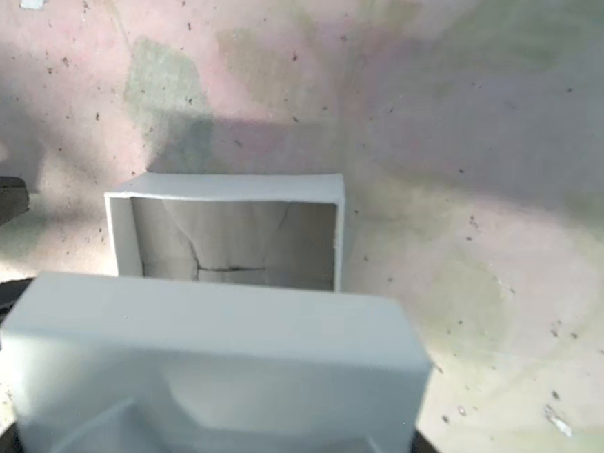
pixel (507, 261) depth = 7 inches
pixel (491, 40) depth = 6 inches
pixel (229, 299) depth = 3 inches
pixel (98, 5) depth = 6 inches
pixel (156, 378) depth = 3 inches
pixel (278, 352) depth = 3 inches
